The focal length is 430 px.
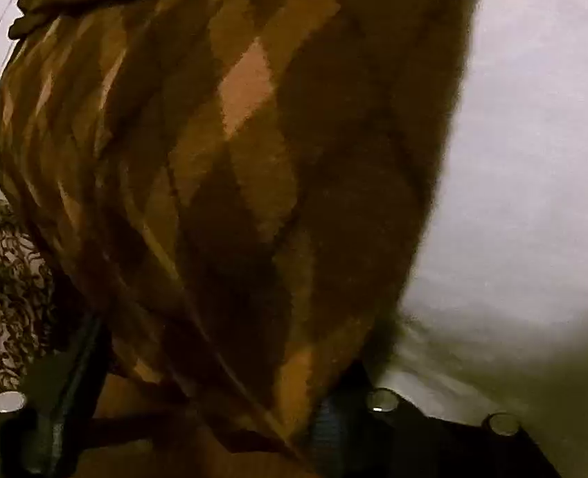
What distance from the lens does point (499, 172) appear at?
74 mm

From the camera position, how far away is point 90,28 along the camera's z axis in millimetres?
170

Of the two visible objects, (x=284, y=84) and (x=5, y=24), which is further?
(x=5, y=24)

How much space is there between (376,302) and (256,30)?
77 millimetres

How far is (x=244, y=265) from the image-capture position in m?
0.10

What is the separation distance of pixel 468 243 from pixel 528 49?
0.140 ft

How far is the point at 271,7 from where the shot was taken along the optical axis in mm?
106

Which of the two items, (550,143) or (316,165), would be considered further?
(316,165)

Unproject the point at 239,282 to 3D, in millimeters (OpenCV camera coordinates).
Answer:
(-13, 11, 105)

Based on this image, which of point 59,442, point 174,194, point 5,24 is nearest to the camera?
point 59,442

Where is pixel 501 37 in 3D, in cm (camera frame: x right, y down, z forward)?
(4.8, -4.1, 7.8)

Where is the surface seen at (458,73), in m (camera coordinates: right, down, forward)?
(0.036, -0.033, 0.080)

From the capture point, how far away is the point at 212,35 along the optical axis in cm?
11.7

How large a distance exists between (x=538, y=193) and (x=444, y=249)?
0.070 ft

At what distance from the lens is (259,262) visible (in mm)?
101

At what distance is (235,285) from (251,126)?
0.131ft

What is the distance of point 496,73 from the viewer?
0.254 feet

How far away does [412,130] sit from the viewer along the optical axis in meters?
0.08

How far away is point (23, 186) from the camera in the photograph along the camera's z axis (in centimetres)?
22.1

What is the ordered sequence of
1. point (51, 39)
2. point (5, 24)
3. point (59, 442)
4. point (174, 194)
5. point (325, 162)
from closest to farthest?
point (59, 442) → point (325, 162) → point (174, 194) → point (51, 39) → point (5, 24)

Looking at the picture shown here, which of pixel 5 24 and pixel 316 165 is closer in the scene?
pixel 316 165

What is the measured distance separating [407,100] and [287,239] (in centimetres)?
4.0

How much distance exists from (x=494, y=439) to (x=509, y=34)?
0.08 meters
